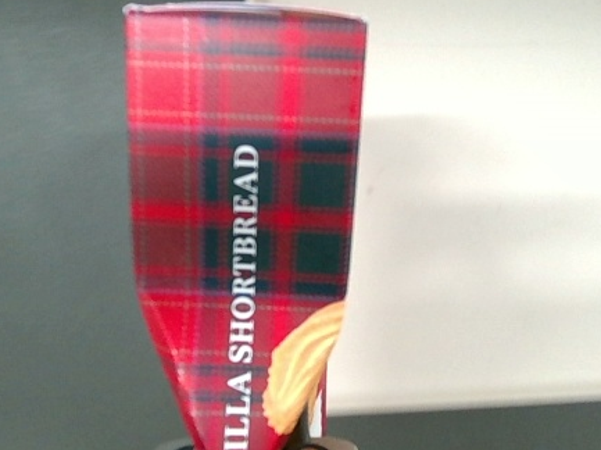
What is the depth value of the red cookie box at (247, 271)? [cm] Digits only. 9.2
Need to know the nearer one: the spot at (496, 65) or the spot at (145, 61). spot at (145, 61)
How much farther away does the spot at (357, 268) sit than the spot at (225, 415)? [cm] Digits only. 23.4
